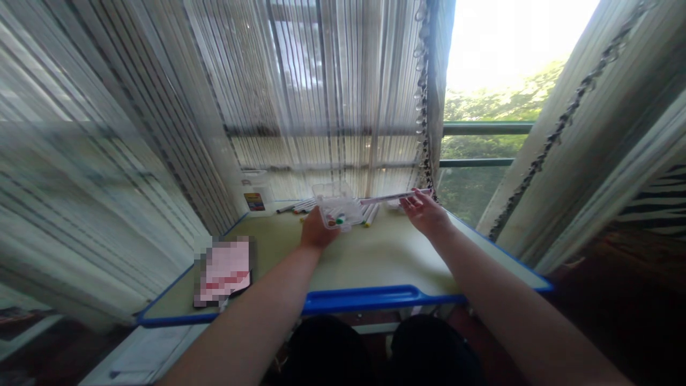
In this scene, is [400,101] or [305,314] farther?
[400,101]

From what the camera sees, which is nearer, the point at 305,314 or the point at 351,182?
the point at 305,314

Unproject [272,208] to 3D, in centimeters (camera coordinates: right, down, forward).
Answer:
(-23.9, 5.8, 52.0)

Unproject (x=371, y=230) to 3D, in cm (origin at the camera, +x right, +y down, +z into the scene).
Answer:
(5.6, 12.9, 44.4)

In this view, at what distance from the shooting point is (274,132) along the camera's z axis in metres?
0.452

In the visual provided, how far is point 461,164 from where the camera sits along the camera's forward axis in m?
0.614

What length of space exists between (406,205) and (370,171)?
0.781ft

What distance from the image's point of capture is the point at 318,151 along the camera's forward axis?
19.09 inches

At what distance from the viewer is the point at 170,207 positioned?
0.540m

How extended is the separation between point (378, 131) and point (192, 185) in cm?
49.3

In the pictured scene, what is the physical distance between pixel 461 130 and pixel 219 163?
690mm

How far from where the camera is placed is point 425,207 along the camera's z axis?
328 mm

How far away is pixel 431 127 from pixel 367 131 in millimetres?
163

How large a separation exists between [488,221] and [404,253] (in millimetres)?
496

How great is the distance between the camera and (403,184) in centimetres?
61.3

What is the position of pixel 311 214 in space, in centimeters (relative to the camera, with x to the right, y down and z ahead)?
(-8.1, 5.8, 35.4)

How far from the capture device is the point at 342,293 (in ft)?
0.874

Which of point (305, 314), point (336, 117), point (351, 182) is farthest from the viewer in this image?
point (351, 182)

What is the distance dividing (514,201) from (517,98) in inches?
253.61

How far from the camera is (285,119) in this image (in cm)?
40.7

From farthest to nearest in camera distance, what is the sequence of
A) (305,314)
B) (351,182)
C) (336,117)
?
(351,182), (336,117), (305,314)

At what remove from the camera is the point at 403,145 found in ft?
1.726
